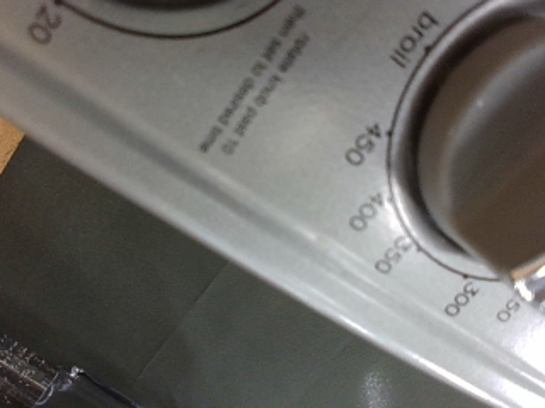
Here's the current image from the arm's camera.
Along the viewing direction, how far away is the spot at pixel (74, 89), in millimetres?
65 millimetres
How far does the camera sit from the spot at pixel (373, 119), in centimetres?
6.9 centimetres
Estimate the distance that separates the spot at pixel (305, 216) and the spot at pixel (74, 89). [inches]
1.3 inches
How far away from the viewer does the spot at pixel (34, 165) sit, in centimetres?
42.8 centimetres
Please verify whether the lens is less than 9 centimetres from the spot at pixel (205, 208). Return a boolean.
true
